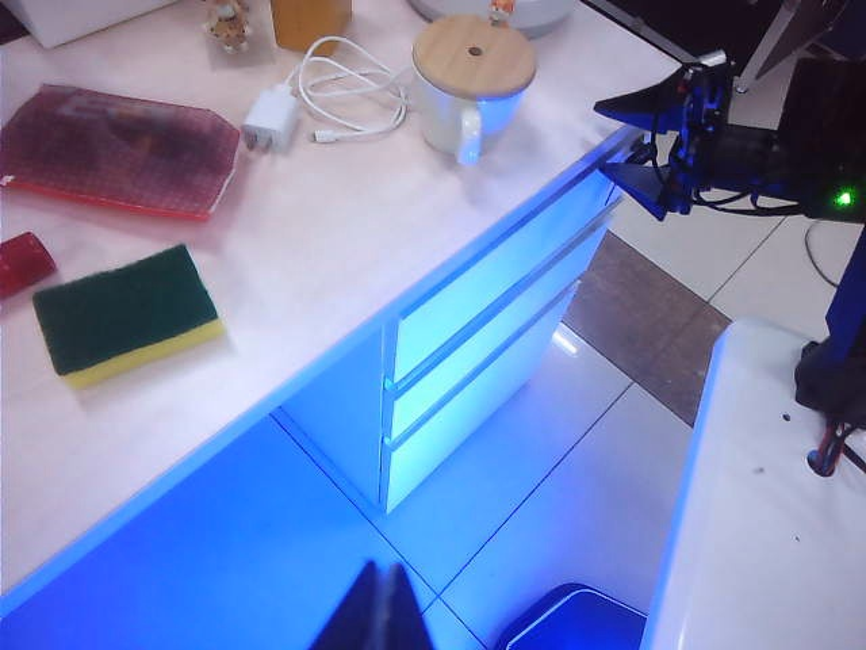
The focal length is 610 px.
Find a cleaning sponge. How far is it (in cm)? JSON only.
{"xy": [123, 313], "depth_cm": 41.0}
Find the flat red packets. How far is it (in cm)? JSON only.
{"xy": [119, 148], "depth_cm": 48.0}
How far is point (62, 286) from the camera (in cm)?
41.5
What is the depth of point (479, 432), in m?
1.288
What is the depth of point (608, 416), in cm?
134.7
